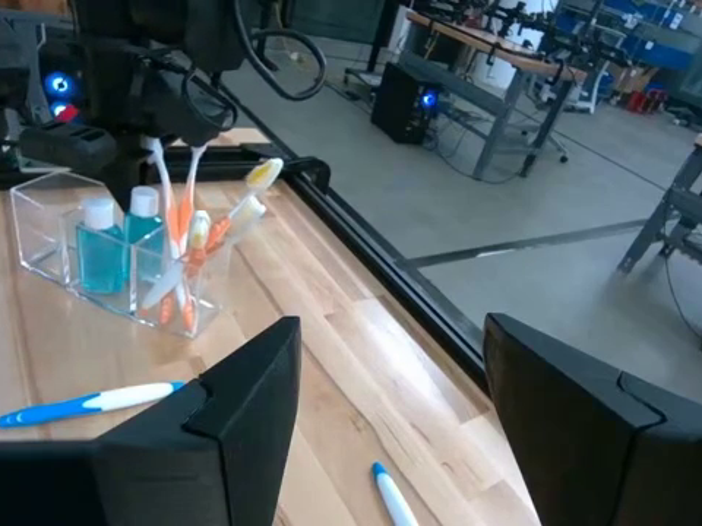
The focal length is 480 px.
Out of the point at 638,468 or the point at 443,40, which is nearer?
the point at 638,468

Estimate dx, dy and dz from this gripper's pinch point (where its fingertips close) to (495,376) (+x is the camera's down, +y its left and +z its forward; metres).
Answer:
(0.009, -0.022, 0.000)

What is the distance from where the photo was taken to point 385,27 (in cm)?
476.2

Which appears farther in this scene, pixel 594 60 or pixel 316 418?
pixel 594 60

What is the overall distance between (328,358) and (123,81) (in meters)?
0.283

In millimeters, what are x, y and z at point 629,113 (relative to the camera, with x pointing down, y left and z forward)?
(-1892, -3519, 5911)

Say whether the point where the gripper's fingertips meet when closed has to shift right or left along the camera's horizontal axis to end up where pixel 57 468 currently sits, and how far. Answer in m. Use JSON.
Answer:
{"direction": "left", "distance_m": 0.034}

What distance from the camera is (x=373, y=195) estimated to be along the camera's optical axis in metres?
2.764

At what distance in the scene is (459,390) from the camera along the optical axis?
0.449m

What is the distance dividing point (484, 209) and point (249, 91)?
2.075 metres

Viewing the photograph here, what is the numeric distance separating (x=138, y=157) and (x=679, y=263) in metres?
3.431

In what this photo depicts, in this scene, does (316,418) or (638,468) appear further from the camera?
(316,418)

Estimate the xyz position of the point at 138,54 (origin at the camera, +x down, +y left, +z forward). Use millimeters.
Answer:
(-153, 156, 347)

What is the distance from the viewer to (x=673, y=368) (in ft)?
6.844

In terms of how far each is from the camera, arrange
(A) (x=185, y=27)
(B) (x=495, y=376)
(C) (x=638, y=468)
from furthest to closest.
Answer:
(A) (x=185, y=27) → (B) (x=495, y=376) → (C) (x=638, y=468)

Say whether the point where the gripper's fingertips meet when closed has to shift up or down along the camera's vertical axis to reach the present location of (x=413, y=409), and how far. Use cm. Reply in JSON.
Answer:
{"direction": "down", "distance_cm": 11.1}

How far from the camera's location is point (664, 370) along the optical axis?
6.795 ft

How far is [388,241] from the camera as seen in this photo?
2.363 m

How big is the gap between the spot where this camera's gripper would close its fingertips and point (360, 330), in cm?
37.9

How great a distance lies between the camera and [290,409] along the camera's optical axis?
3.70 inches

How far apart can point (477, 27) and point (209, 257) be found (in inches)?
147.01

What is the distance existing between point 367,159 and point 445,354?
9.173 feet

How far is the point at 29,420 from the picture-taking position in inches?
12.54

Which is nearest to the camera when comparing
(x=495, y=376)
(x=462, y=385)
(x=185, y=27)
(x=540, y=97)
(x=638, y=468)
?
(x=638, y=468)

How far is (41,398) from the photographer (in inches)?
13.37

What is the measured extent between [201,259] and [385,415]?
202 mm

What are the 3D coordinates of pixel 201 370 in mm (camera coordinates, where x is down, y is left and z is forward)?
(89, 124, 395)
